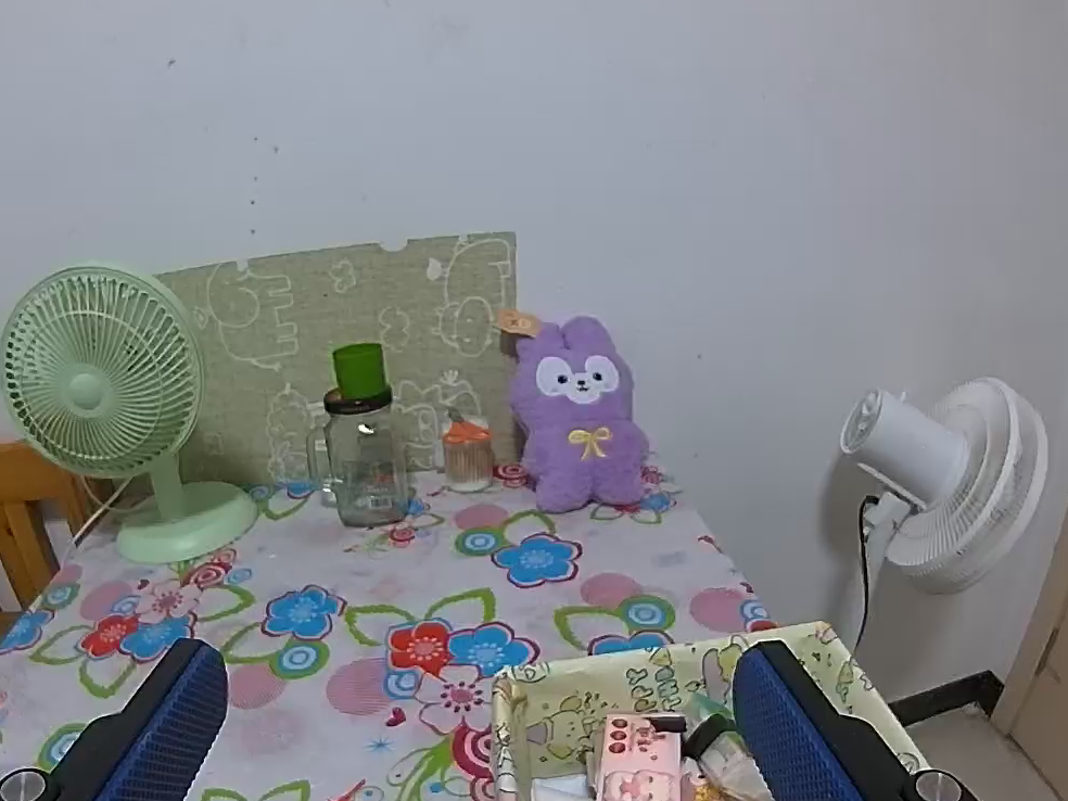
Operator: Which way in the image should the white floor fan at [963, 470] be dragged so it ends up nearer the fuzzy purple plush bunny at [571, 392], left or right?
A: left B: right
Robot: A
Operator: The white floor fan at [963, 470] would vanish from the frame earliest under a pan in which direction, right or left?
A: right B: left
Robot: B
